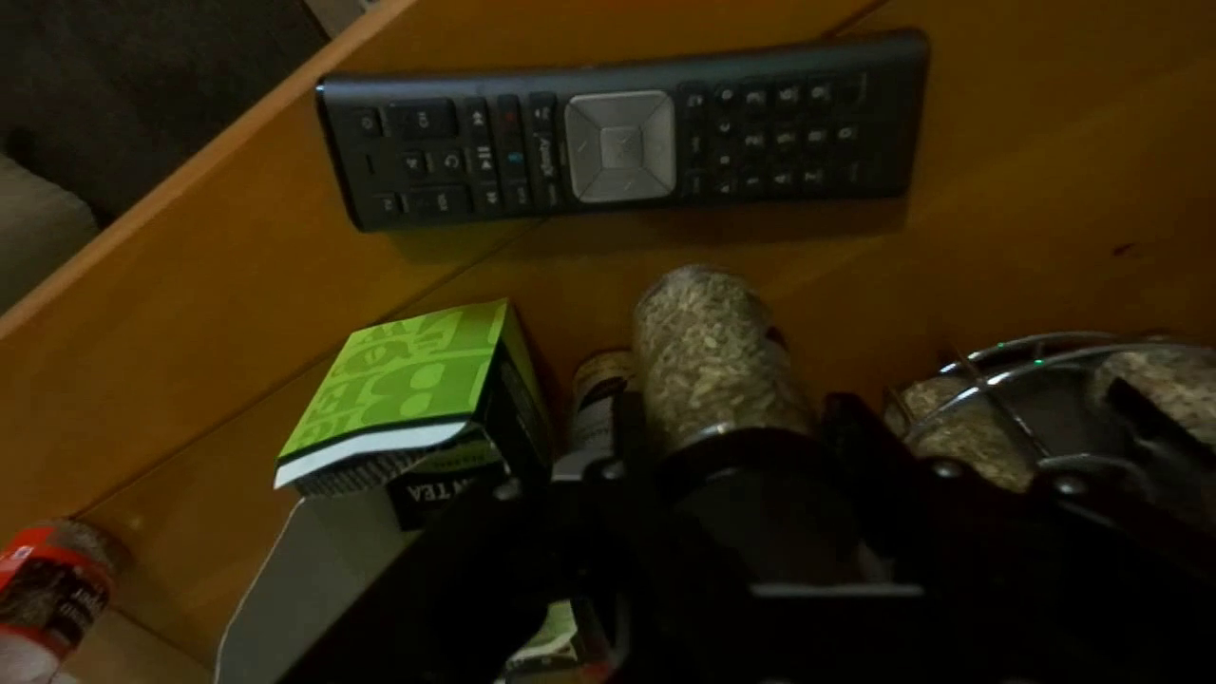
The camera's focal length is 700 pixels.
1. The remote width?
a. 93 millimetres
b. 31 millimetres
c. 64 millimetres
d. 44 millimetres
d
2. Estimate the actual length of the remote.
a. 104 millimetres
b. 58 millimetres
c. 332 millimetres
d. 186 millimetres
d
